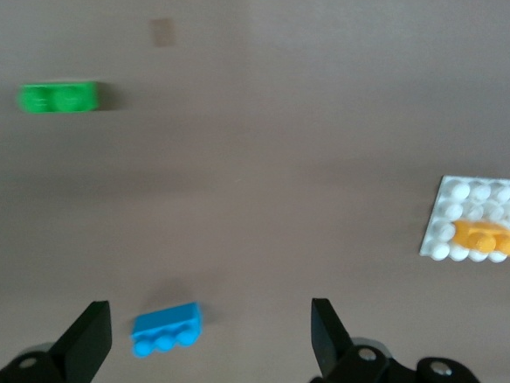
Q1. Lateral shift needed to align the end effector with the yellow block at (x=485, y=237)? Roughly is fine. Say it as you would aloud.
A1. Right fourteen inches.

Q2. What's the along-axis gap between the gripper tips and the yellow block at (x=485, y=237)? Roughly is fine. Say it as you would aloud.
A2. Eleven inches.

